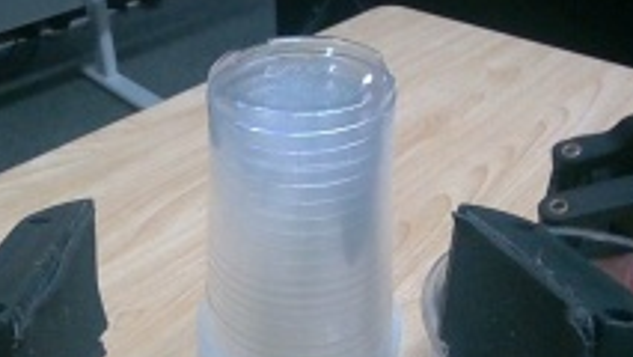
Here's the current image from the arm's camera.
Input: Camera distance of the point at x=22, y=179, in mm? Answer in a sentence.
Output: Along the camera's viewing axis, the point at x=22, y=179 is 452 mm out.
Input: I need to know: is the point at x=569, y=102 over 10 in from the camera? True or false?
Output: true
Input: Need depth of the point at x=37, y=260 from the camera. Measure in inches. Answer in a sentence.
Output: The point at x=37, y=260 lies at roughly 3 in from the camera.
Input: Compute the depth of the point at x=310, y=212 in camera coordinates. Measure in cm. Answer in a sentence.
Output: The point at x=310, y=212 lies at roughly 17 cm from the camera.
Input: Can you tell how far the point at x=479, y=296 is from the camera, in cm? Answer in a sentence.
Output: The point at x=479, y=296 sits 10 cm from the camera.
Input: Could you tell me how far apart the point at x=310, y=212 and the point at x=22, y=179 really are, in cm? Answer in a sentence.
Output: The point at x=310, y=212 and the point at x=22, y=179 sit about 35 cm from each other.
